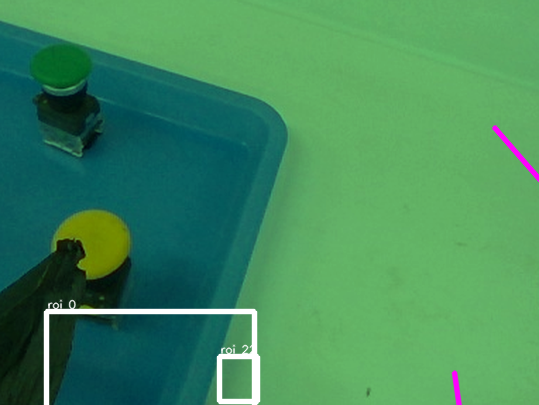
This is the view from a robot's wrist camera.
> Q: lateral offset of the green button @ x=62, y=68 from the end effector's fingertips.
Left 13.7 cm
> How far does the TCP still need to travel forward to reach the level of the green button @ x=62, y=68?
About 25.0 cm
